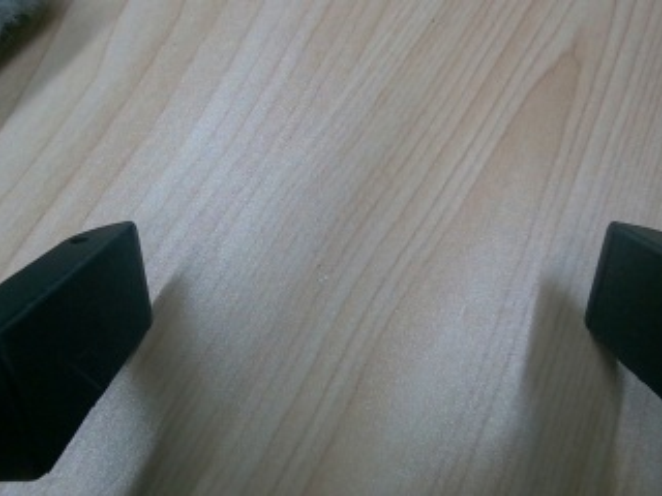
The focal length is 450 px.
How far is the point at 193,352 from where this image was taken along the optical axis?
0.305ft

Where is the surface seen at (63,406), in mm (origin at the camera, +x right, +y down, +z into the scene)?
(-36, 21, 61)

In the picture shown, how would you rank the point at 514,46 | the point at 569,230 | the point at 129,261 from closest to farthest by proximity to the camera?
the point at 129,261, the point at 569,230, the point at 514,46

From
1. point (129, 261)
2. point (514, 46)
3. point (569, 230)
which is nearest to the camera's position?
point (129, 261)

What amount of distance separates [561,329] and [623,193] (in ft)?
0.13

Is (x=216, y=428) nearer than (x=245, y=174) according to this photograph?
Yes

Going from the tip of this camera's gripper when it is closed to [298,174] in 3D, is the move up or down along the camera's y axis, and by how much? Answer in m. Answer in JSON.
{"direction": "up", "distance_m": 0.020}

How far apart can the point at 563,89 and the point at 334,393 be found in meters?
0.10

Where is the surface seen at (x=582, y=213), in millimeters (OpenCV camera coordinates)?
(59, -8, 105)

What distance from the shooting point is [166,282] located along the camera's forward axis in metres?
0.10

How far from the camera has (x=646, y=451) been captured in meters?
0.09

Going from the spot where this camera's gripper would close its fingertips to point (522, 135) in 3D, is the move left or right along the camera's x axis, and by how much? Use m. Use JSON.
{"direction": "right", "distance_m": 0.037}

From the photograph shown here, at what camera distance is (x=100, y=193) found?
10.7 cm

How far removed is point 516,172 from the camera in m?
0.11

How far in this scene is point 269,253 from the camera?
10.1 cm

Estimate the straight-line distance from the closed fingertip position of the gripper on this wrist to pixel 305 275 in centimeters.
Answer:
2.1

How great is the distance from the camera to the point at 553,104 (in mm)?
117

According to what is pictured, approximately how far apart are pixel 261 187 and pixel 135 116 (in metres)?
0.04

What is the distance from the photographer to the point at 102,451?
8.6 centimetres

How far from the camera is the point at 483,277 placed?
0.10 m

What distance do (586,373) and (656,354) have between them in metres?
0.02

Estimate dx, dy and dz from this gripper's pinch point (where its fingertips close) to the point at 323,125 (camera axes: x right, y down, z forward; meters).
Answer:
(-0.013, -0.033, 0.003)

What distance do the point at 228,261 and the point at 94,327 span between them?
0.04 m

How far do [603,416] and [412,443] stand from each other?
39 millimetres

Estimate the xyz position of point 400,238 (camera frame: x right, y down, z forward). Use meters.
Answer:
(0.016, -0.002, 0.102)

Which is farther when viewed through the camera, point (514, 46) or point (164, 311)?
point (514, 46)

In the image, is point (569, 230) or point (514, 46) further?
point (514, 46)
